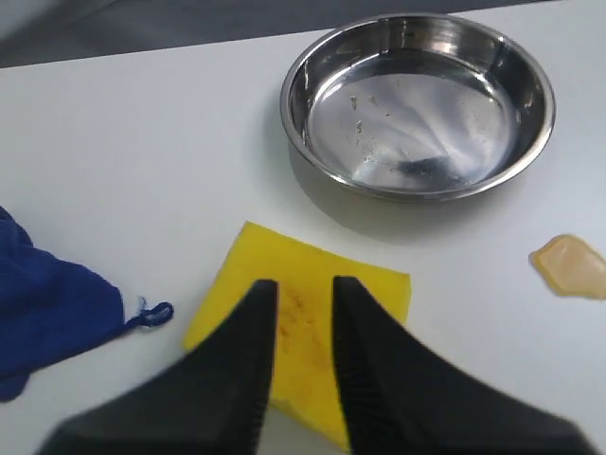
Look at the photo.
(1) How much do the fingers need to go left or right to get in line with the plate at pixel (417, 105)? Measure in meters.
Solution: 0.114 m to the right.
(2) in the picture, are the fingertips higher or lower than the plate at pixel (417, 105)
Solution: Lower.
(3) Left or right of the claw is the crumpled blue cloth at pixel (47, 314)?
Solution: Left.
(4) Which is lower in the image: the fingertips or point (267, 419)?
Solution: Point (267, 419).
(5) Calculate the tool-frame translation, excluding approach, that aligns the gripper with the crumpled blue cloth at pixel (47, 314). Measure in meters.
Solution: 0.203 m to the left, 0.139 m down.
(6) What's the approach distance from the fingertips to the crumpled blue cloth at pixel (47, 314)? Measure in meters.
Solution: 0.218 m.
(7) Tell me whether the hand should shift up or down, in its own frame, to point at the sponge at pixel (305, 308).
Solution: Down.
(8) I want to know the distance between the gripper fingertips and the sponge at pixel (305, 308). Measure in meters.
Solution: 0.176 m.
